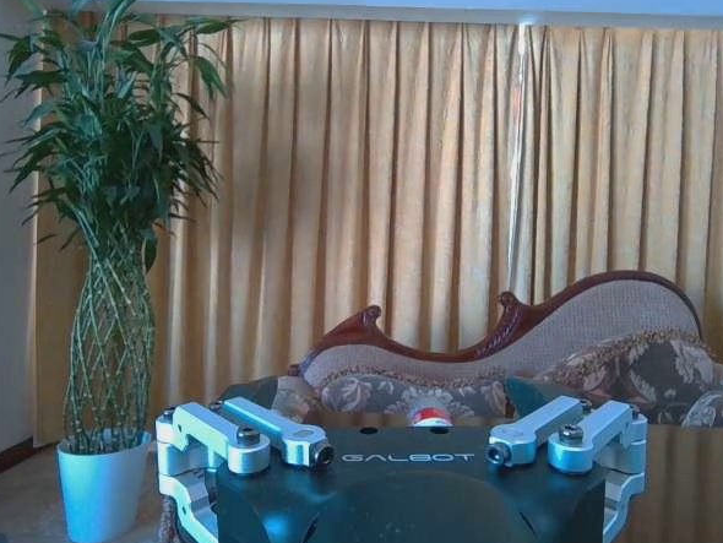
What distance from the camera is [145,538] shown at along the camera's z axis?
5.964 ft

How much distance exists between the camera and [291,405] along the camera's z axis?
5.261 feet

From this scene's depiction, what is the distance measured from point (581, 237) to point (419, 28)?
1.39 metres

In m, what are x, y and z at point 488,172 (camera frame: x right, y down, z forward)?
(0.658, -0.515, 2.494)

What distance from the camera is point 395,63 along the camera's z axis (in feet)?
8.26

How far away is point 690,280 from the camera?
2502mm

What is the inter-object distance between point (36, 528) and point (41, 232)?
1.45m

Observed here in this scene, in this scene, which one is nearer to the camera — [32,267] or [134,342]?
[134,342]

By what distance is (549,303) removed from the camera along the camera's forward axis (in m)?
2.01

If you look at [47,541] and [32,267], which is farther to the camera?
[32,267]

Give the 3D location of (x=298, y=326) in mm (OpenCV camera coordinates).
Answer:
(-335, 293, 2572)

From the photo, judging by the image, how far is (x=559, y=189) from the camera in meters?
2.53

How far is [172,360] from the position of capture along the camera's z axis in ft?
8.31

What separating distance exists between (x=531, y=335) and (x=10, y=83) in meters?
2.68

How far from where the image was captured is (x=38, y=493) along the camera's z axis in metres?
2.15

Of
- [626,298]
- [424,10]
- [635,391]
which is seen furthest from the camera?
[424,10]

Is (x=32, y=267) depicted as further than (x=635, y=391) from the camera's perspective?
Yes

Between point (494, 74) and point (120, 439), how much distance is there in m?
2.43

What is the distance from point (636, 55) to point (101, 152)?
2.61 metres

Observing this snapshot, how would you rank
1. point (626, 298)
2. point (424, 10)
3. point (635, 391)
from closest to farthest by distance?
point (635, 391) < point (626, 298) < point (424, 10)

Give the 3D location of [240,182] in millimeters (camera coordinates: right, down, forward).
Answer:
(-634, -471, 2549)

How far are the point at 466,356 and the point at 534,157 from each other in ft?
3.88

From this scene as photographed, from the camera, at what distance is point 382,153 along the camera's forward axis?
252.2 centimetres
